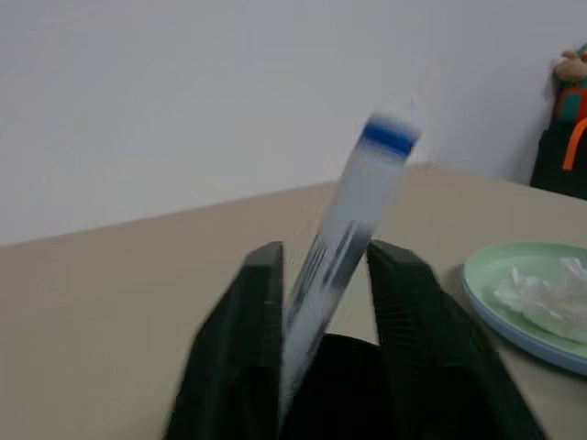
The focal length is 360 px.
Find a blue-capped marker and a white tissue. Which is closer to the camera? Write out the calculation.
Blue-capped marker: at (368, 183), depth ≈ 9.6 cm
White tissue: at (555, 306), depth ≈ 31.5 cm
Comparison: 9.6 < 31.5
Closer to the camera: blue-capped marker
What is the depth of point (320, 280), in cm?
10.1
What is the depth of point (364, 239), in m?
0.099
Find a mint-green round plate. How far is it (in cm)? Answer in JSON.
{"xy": [486, 268], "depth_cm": 36.8}
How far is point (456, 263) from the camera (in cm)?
41.9
